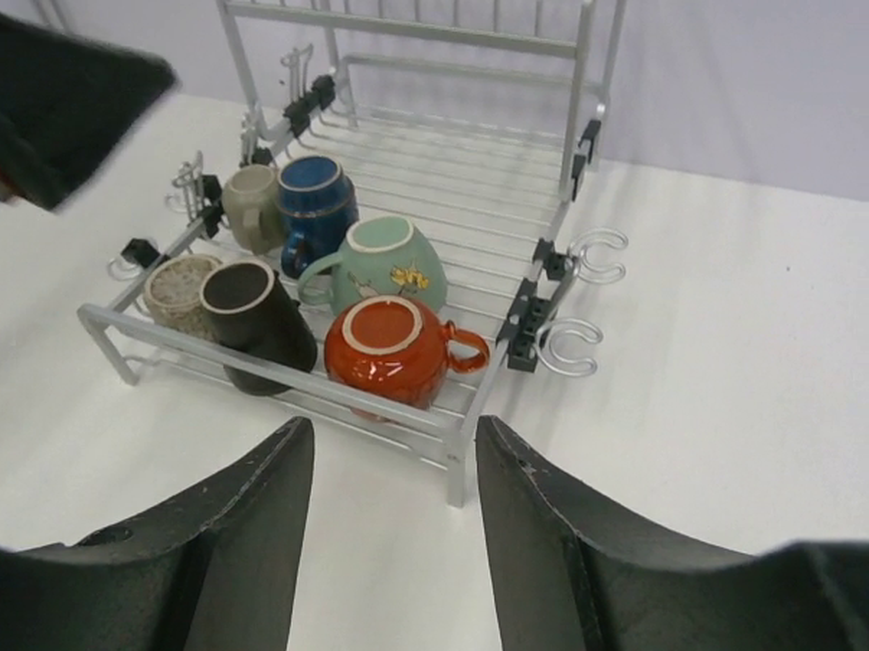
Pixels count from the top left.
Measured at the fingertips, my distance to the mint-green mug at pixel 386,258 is 265 millimetres.
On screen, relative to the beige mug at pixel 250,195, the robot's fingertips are lower.
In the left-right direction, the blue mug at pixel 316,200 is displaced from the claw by 64 millimetres left.
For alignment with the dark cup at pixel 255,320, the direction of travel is left.
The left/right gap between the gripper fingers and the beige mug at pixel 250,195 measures 127 millimetres left.
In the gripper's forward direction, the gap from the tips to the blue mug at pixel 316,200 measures 279 millimetres.
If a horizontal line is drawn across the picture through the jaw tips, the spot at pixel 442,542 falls below it.
